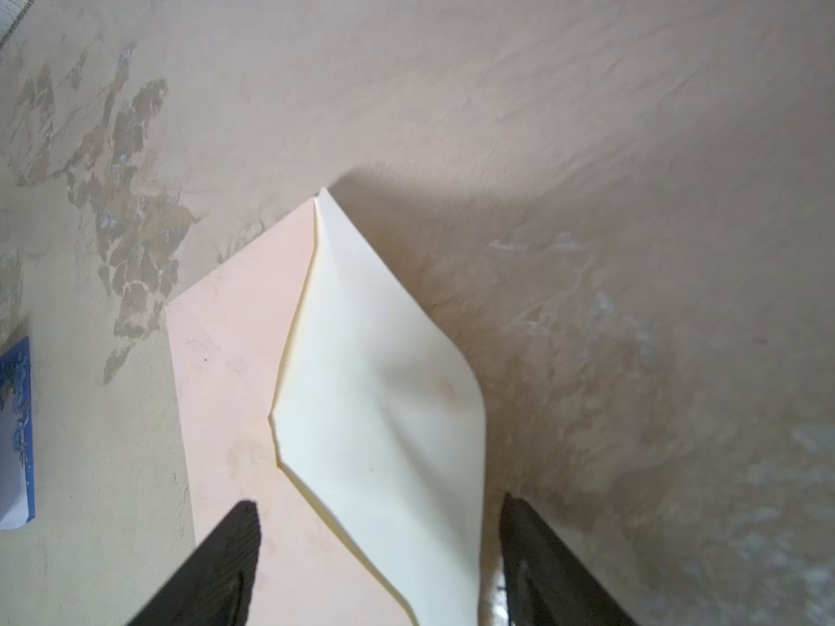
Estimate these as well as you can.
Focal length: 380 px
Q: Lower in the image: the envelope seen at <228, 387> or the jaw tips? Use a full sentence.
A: In the image, the jaw tips appear lower than the envelope seen at <228, 387>.
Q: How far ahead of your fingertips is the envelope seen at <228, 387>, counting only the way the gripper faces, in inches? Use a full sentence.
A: Moving straight along its axis, the tool tip reaches the level of the envelope seen at <228, 387> after 3.1 inches.
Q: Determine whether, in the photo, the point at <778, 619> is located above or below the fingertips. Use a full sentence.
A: The point at <778, 619> appears below the fingertips in the photo.
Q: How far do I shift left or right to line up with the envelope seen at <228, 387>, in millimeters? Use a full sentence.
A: Seen from the wrist camera, the envelope seen at <228, 387> is offset from the fingertips by 68 millimeters left.
